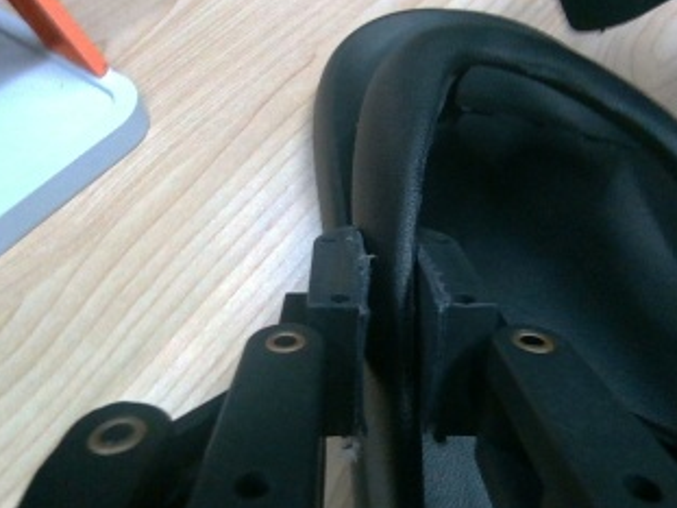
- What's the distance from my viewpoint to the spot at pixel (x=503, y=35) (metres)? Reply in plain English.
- Looking through the camera, the spot at pixel (x=503, y=35) is about 0.114 metres away.
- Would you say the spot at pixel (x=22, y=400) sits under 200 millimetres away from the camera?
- yes
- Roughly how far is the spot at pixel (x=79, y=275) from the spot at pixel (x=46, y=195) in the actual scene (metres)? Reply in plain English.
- The spot at pixel (x=79, y=275) and the spot at pixel (x=46, y=195) are 0.035 metres apart.
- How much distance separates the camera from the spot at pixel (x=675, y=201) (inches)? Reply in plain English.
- The camera is separated from the spot at pixel (x=675, y=201) by 6.0 inches.
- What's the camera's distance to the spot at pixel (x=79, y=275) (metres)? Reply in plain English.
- The spot at pixel (x=79, y=275) appears at a camera distance of 0.159 metres.
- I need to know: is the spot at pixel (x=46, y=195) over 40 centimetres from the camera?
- no
